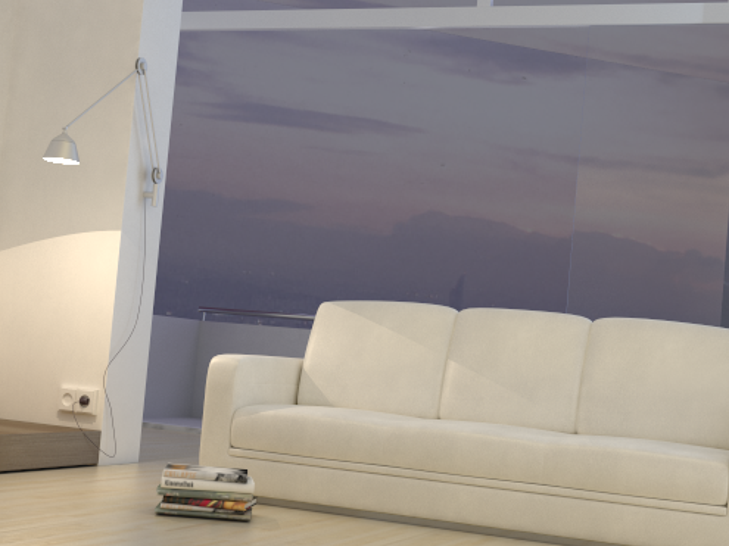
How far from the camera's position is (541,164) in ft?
45.3

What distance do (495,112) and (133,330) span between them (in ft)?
26.7

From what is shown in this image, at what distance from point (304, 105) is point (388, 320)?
7.65 meters

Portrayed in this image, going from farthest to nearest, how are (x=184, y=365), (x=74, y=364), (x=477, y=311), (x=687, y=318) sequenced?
(x=184, y=365) > (x=687, y=318) > (x=74, y=364) > (x=477, y=311)

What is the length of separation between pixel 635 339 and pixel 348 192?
806cm

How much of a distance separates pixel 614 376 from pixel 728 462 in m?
0.80

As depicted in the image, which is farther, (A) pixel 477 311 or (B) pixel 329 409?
(A) pixel 477 311

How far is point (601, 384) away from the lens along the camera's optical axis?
17.0 ft

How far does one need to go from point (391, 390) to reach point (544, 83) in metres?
8.92

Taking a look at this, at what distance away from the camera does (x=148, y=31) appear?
6.16m

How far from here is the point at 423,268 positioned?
13.3m

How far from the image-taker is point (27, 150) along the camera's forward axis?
20.6 ft

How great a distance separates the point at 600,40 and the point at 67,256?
363 cm

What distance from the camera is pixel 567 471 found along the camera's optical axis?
461 centimetres

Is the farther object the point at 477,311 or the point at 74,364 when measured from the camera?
the point at 74,364

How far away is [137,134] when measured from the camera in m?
6.13

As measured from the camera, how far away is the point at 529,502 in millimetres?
4653

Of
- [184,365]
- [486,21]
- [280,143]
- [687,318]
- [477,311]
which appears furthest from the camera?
[280,143]

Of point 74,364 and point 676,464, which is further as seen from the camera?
point 74,364

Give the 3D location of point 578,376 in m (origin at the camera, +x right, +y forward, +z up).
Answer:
(0.86, 5.25, -0.42)

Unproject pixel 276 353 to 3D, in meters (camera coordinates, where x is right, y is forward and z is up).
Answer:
(-0.66, 9.77, -0.61)

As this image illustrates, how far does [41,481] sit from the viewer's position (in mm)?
5167

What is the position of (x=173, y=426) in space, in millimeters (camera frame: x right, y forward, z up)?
(-1284, 8753, -1028)
